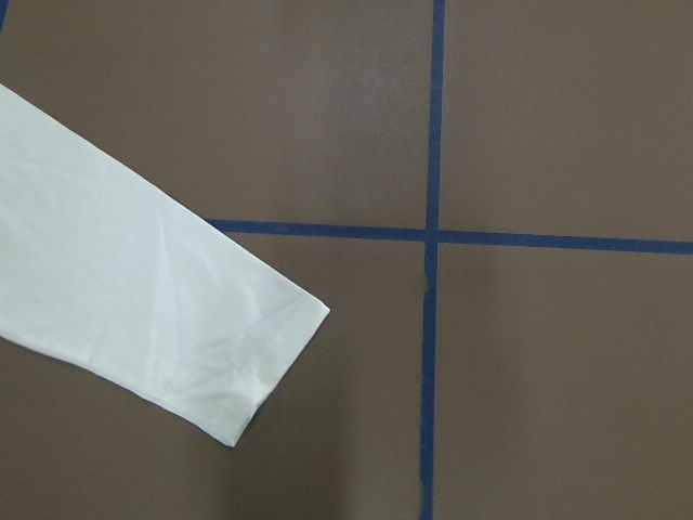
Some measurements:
Q1. Guess how far the surface at (25, 199) is from the lens. [cm]
A1. 41.7 cm

Q2. Guess how far the surface at (82, 118) is from the lens. [cm]
A2. 43.1 cm

Q3. Guess how far the surface at (408, 252) is from the lens. [cm]
A3. 39.6 cm

Q4. Guess how far the surface at (103, 76) is from the lens. [cm]
A4. 43.8 cm

Q5. Guess how far the surface at (89, 264) is from the lens. [cm]
A5. 40.3 cm

Q6. Guess how far the surface at (369, 171) is from the lens. [cm]
A6. 41.1 cm

